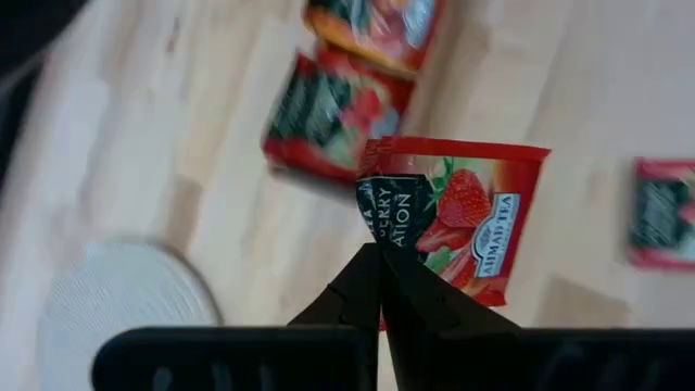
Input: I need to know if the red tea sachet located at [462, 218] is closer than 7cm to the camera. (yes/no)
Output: no
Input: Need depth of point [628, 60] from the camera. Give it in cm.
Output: Estimated at 21.9cm.
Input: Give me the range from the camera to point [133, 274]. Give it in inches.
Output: The camera is 11.8in from point [133, 274].
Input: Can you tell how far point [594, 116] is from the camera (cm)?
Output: About 22.3cm.
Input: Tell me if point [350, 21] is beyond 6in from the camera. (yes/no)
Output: yes
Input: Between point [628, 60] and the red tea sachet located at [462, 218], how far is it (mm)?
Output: ~196mm
